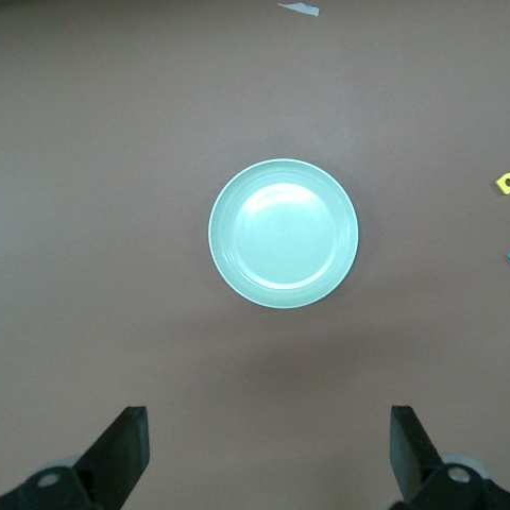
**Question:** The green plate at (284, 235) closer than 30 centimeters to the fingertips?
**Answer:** No

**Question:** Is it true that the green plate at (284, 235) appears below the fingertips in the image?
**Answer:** No

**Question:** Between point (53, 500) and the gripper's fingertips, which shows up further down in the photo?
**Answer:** Point (53, 500)

